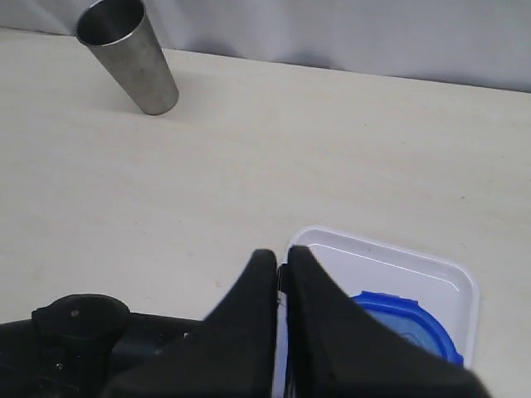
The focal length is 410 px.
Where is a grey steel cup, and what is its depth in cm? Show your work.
Location: (114, 29)
Opposite edges: (111, 75), (154, 35)
Span in the image = √((154 - 111)² + (75 - 35)²) = 59 px
True span ≈ 7.6 cm
Distance = focal length × true span / span in the image = 410 × 7.6 / 59 = 52.8 cm
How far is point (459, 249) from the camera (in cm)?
43.7
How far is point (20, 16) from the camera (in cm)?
72.7
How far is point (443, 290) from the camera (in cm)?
41.6
